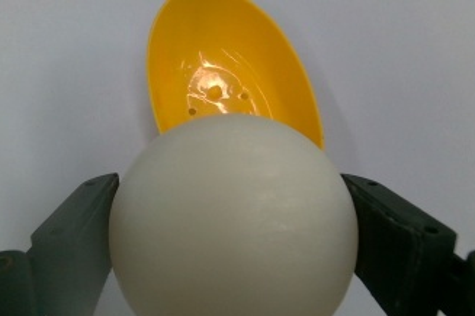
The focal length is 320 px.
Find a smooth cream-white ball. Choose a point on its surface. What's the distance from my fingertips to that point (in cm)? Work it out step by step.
Where the fingertips would meet: at (224, 192), depth ≈ 11.2 cm
Smooth cream-white ball: at (233, 218), depth ≈ 7.1 cm
Ahead = object depth - fingertip depth = 7.1 - 11.2 = -4.1 cm
Right of the fingertips ≈ -0.1 cm
Down from the fingertips ≈ 0.3 cm
Distance = √(ahead² + right² + down²) = √((-4.1)² + (-0.1)² + 0.3²) = 4.1 cm
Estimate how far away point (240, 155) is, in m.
0.075
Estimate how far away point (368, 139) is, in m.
0.204
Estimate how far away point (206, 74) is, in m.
0.181
